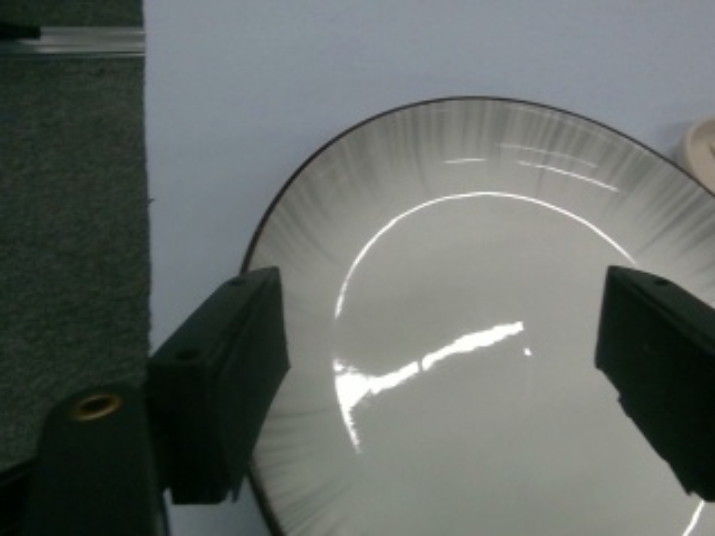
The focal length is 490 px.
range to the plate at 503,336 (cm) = 16.5
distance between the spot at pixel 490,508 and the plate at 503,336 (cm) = 5.5
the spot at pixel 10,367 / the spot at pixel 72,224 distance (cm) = 25.7
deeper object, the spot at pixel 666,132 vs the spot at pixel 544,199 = spot at pixel 666,132
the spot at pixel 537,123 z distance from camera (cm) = 17.9
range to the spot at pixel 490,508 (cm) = 14.0
